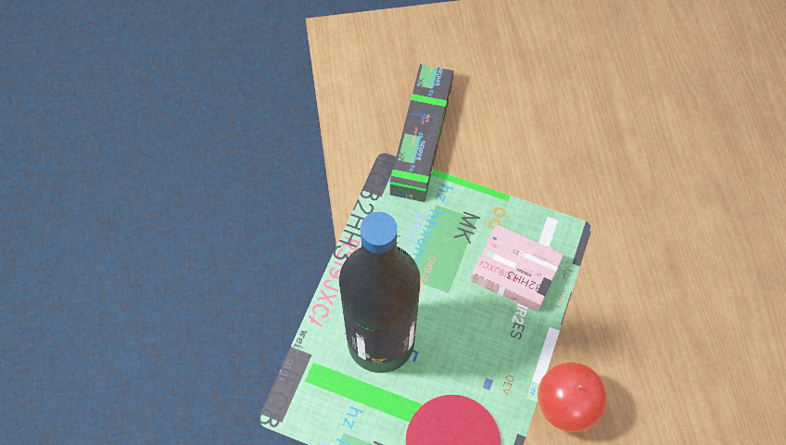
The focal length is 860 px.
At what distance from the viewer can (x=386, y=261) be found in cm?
72.5

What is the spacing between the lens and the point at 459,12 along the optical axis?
45.86 inches

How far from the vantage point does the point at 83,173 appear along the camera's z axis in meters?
1.785

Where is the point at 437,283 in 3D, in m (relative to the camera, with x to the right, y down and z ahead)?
(0.052, 0.070, 0.998)

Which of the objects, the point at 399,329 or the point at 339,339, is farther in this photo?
the point at 339,339

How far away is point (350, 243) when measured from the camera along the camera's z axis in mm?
1019

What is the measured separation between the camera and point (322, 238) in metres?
1.726

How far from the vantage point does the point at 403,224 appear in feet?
3.378

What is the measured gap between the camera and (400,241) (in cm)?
102.0

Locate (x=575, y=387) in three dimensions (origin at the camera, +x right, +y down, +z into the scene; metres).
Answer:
(0.186, 0.168, 0.880)

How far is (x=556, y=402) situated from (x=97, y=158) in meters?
1.251

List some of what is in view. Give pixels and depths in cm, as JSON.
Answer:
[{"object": "box", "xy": [421, 133], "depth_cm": 104.0}]

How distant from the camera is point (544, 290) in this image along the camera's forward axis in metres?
0.968

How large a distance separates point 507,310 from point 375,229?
0.337 m

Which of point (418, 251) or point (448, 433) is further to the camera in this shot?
point (418, 251)

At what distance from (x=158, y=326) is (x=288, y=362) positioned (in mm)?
767

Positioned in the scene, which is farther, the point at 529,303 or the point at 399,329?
the point at 529,303

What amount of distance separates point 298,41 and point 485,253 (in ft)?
3.578
